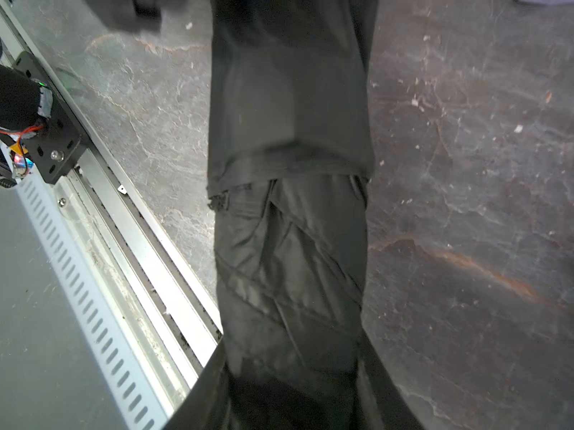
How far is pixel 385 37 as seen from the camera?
0.618 ft

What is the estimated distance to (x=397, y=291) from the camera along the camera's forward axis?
16.5cm

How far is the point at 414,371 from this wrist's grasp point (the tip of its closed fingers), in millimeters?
111

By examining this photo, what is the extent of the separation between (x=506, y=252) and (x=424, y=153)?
0.077m

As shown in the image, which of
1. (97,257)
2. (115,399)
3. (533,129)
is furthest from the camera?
(97,257)

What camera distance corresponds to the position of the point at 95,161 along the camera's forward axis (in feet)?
0.887

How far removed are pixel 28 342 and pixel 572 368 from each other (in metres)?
0.454

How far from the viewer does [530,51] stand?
6.24 inches

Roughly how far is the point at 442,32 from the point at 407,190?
0.379ft

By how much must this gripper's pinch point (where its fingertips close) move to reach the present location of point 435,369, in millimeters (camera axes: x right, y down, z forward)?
(93, 43, 58)

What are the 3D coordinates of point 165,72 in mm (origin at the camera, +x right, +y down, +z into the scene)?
(-129, -142, 253)

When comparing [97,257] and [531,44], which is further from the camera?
[97,257]

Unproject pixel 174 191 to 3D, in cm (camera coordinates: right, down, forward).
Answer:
(-10.8, -2.2, 23.1)

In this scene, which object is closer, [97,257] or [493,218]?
[493,218]

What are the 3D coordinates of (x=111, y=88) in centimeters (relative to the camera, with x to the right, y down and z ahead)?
(-20.3, -13.7, 27.5)

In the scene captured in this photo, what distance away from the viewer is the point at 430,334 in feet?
0.514

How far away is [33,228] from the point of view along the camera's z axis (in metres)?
0.282

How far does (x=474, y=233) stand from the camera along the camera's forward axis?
156mm

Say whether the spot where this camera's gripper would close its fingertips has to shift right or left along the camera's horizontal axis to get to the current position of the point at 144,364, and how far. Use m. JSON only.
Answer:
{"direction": "left", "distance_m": 0.127}

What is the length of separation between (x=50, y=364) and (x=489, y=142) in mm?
429

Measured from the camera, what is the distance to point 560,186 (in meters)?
0.146

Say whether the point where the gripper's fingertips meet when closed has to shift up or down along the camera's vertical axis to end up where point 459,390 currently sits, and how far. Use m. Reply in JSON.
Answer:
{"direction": "down", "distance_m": 0.052}

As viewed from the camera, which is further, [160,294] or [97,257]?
[97,257]

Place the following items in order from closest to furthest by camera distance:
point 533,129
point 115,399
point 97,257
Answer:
point 533,129, point 115,399, point 97,257

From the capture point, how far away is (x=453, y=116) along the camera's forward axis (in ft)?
0.549

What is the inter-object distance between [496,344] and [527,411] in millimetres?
34

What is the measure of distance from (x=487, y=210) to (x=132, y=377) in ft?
1.005
